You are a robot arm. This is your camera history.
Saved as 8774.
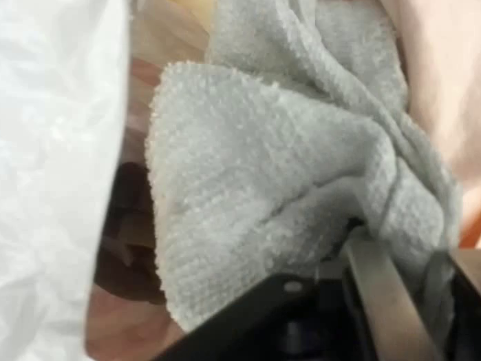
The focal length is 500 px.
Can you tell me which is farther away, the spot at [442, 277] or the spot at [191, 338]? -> The farther one is the spot at [442, 277].
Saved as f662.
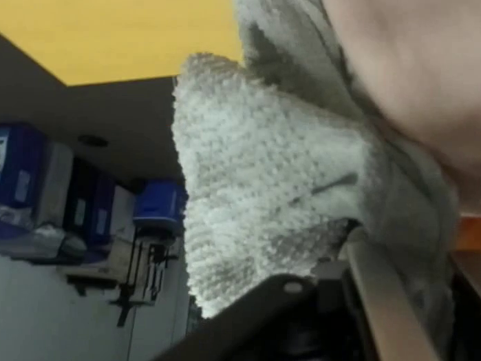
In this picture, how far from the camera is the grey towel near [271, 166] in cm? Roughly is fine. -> Maybe 14 cm.
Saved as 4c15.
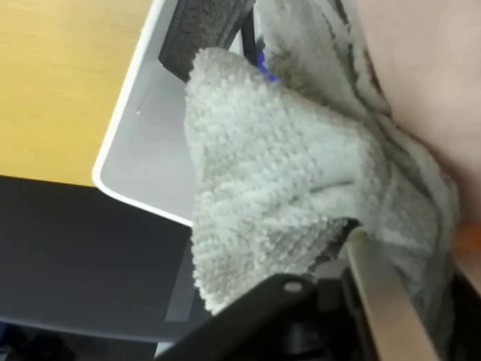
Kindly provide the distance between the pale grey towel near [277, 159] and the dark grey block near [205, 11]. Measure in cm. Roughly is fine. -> Roughly 31 cm in a straight line.
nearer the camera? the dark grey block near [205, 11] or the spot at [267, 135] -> The spot at [267, 135], by the look of it.
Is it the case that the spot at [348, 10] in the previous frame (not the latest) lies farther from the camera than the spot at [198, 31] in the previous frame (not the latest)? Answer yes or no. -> No.
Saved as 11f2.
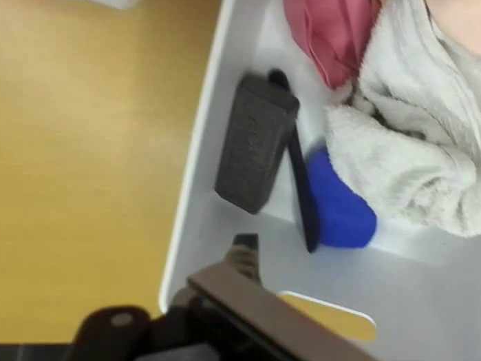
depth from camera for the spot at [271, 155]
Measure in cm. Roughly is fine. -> The depth is 45 cm.
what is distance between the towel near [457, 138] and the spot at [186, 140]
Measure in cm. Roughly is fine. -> Around 27 cm.
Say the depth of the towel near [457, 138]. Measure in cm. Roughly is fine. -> 36 cm.
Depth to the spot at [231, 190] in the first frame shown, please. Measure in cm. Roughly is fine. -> It's 15 cm away.
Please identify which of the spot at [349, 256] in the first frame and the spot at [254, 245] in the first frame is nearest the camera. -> The spot at [349, 256] in the first frame is nearer the lens.
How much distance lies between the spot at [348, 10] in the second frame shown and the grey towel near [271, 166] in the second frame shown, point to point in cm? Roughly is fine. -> Just about 5 cm.
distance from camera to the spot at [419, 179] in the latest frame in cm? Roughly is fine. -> Close to 38 cm.
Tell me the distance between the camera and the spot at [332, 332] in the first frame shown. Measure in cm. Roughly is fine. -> The camera is 12 cm from the spot at [332, 332] in the first frame shown.
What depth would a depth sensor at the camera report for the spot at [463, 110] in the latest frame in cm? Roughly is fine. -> 34 cm, roughly.
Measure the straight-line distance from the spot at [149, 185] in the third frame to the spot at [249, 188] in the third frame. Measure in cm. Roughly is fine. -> ~31 cm
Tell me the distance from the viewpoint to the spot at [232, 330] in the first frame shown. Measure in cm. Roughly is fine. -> Approximately 10 cm.
